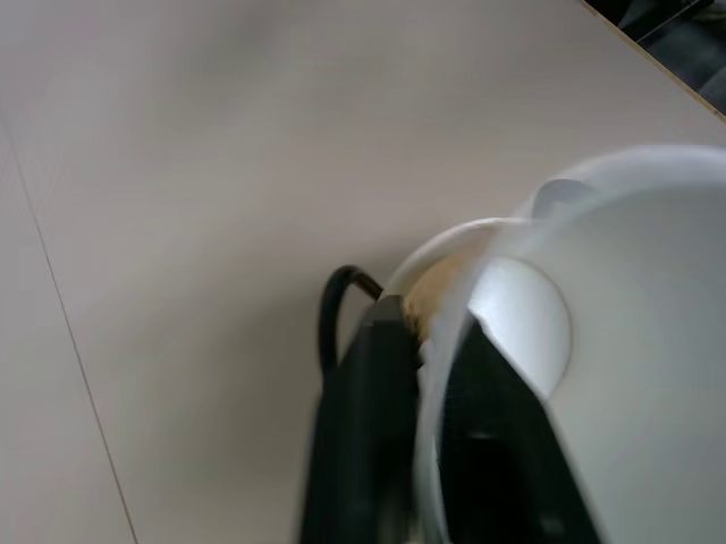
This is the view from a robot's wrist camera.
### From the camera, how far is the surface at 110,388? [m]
0.296 m

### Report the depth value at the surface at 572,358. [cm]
13.3 cm

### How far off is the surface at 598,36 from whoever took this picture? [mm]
263 mm

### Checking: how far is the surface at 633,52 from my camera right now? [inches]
10.1 in

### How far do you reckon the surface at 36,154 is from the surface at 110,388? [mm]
218 mm

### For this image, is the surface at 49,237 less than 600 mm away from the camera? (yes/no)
yes

